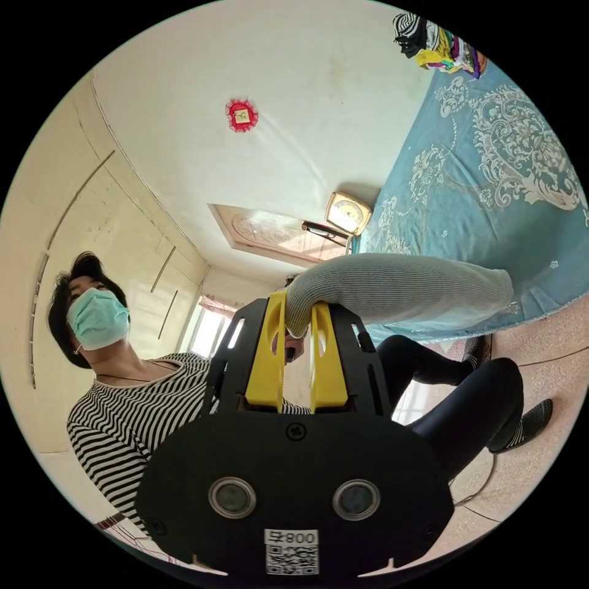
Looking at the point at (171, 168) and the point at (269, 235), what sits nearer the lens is the point at (171, 168).
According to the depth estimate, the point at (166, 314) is 2.798 m from the camera.
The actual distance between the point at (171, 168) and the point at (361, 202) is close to 1.884 m.
